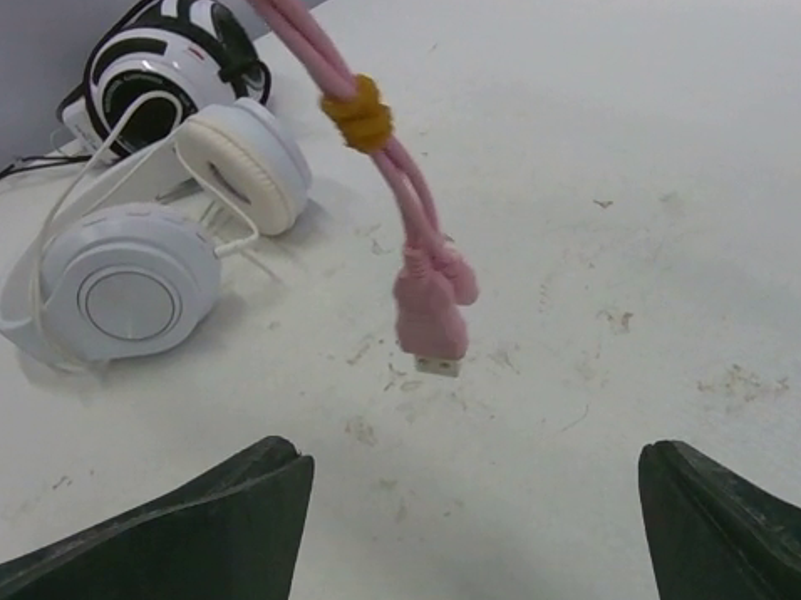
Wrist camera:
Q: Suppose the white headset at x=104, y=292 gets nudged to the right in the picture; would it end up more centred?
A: Yes.
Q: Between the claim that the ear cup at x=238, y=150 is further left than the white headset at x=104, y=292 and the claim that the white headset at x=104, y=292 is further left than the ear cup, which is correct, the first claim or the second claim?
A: The second claim.
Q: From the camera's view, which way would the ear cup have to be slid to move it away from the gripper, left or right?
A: Left.
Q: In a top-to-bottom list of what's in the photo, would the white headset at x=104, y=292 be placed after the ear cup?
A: Yes.
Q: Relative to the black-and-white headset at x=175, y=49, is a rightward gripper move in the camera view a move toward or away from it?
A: Away from.
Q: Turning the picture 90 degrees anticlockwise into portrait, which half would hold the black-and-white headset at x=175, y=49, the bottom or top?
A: Bottom.
